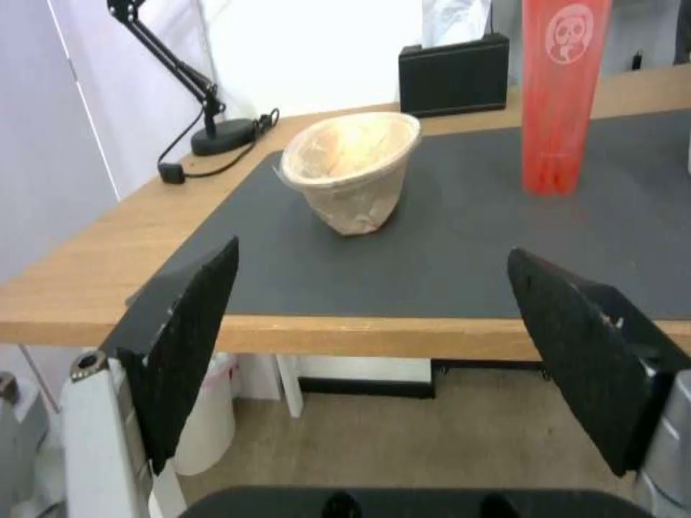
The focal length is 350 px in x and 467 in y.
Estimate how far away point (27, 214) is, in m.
0.814
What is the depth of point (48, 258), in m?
0.467
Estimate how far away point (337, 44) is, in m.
0.799
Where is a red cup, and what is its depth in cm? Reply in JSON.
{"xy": [565, 31], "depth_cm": 30.7}
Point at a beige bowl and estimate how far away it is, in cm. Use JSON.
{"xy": [360, 177], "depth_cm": 30.4}
